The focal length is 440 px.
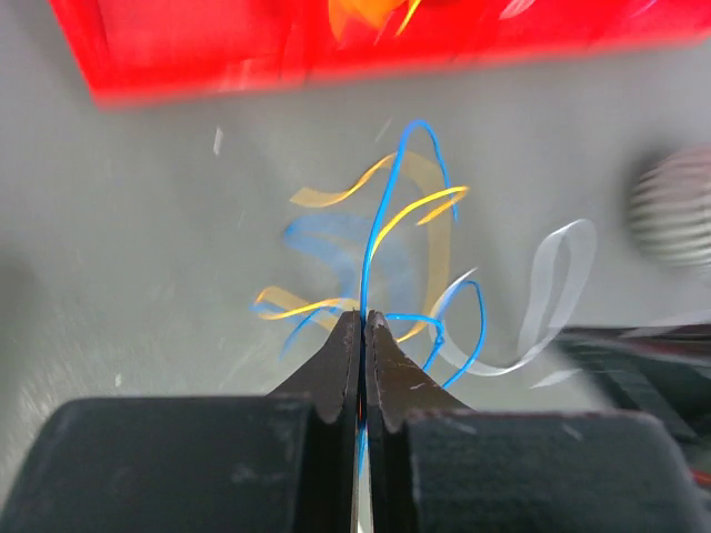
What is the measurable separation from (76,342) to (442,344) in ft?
0.814

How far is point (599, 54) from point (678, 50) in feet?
0.320

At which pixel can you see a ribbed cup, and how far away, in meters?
(672, 205), 0.338 meters

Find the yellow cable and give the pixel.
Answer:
(412, 207)

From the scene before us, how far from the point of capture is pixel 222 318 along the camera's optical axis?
28.6 cm

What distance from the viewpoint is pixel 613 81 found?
38.5cm

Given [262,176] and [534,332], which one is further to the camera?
[534,332]

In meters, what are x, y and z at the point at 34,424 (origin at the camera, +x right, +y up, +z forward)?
(-0.193, -0.093, 0.254)

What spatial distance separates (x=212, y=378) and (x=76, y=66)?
0.209m

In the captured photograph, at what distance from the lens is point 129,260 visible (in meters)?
0.268

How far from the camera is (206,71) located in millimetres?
244

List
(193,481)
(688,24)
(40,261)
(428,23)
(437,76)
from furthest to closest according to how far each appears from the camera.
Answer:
(688,24), (437,76), (428,23), (40,261), (193,481)

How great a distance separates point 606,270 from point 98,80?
0.404 metres

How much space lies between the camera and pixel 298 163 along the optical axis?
29.9 cm

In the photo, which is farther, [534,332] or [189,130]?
[534,332]

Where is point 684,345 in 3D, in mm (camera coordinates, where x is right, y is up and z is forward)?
(157, -38, 208)

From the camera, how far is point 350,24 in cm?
29.8

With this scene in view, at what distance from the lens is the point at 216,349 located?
285 mm

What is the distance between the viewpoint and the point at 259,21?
287mm

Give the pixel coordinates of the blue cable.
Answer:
[383, 210]
